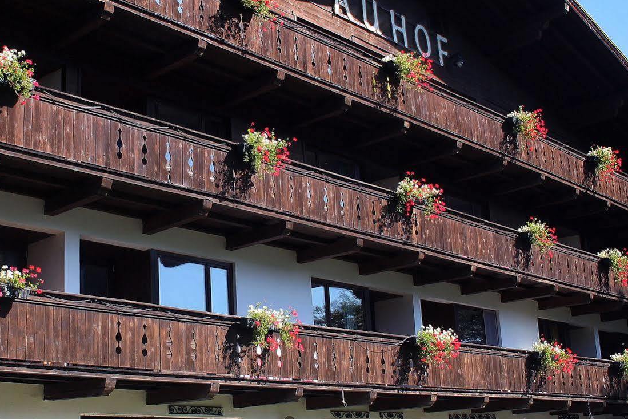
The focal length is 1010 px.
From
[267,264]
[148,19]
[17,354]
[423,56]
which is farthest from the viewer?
[423,56]

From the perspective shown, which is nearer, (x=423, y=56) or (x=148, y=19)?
(x=148, y=19)

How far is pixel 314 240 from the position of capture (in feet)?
72.5

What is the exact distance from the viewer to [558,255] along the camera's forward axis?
29.2 metres

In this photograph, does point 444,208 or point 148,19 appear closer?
point 148,19

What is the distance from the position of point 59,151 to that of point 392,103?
385 inches

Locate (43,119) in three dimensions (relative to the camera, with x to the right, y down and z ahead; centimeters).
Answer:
(-441, -147, 1615)

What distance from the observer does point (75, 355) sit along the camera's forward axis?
15.9 metres

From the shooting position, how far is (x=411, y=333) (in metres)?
25.7

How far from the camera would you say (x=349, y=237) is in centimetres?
2187

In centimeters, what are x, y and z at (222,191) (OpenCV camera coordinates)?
(-173, -34, 1897)

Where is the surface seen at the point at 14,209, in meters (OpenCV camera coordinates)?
(-5.25, 0.00, 17.26)

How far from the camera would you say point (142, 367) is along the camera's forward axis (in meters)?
16.9

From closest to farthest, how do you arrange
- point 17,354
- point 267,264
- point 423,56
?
1. point 17,354
2. point 267,264
3. point 423,56

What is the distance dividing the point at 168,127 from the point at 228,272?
13.4 feet

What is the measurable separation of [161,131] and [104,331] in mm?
3907

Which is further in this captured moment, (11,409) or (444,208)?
(444,208)

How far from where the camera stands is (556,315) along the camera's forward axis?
3212 cm

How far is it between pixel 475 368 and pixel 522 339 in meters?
5.71

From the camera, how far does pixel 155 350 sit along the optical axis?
677 inches

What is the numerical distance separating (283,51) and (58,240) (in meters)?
6.49

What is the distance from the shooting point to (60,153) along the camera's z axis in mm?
16282

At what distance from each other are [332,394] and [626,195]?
635 inches
